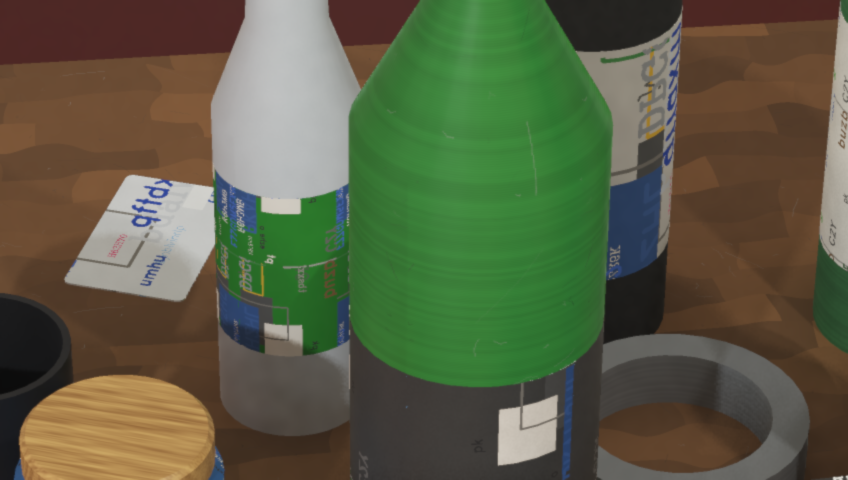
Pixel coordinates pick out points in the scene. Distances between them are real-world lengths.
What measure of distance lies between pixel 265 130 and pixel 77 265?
20.3 cm

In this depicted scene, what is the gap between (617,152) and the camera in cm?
134.7

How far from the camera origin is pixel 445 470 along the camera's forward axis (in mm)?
1154

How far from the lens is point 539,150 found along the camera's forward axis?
109.0 cm

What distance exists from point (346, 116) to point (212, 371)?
0.157m

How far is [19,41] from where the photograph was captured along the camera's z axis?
2.846 m

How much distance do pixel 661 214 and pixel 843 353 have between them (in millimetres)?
100

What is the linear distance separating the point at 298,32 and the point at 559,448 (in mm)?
207

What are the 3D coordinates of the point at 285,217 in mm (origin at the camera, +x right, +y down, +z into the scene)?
(-53, -9, 1299)

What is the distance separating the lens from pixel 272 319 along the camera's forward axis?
4.356 ft

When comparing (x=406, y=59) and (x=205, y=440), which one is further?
(x=205, y=440)

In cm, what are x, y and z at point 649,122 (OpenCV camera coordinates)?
(9.0, -4.7, 134.7)

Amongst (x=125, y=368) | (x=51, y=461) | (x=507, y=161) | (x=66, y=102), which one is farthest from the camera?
(x=66, y=102)

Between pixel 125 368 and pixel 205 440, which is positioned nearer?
pixel 205 440

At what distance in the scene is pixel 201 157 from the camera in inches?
60.09

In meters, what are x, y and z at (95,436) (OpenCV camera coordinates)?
(-0.115, 0.069, 1.181)

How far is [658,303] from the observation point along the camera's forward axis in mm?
1413

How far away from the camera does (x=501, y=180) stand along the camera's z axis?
108.8cm

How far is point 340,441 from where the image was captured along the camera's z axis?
135.7cm

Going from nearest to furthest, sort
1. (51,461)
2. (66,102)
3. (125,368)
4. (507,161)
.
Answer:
(507,161) < (51,461) < (125,368) < (66,102)

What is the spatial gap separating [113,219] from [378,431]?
35.1cm

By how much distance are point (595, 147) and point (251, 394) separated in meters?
0.292

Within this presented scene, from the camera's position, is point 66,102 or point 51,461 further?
point 66,102
